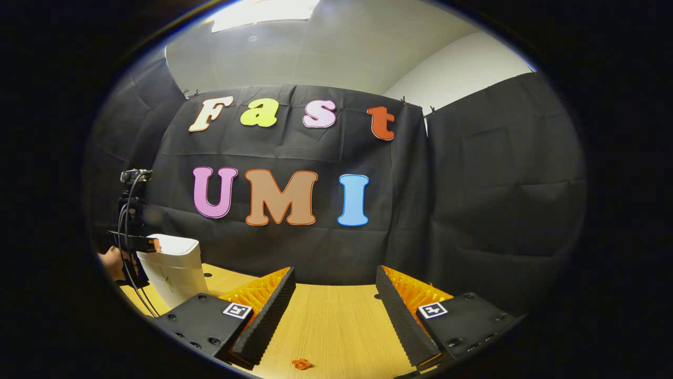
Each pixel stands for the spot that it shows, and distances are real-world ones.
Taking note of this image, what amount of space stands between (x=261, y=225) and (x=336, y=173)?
47.9 cm

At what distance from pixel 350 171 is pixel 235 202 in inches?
24.63

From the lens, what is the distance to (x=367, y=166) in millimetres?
889

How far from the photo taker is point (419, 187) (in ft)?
2.933

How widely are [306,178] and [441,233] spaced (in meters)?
0.801

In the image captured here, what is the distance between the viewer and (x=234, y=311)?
2.49 inches

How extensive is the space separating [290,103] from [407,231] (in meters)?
1.108

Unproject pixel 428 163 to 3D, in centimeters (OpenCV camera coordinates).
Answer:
(58.9, -29.6, 91.9)

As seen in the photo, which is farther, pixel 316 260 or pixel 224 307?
pixel 316 260

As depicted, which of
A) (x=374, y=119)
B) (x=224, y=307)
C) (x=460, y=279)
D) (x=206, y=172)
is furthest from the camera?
(x=374, y=119)

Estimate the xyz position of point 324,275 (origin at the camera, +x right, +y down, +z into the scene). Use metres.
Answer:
(-0.041, 0.408, 0.834)

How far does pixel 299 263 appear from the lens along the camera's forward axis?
828mm

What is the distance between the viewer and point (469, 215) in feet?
2.194

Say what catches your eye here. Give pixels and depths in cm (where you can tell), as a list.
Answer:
- small orange scrap [302,362]
- table [336,327]: 43.6 cm

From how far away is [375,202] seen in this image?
0.875 m

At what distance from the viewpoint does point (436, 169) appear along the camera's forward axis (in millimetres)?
904

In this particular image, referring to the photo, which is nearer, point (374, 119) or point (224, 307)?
point (224, 307)

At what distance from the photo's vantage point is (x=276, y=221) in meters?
0.820
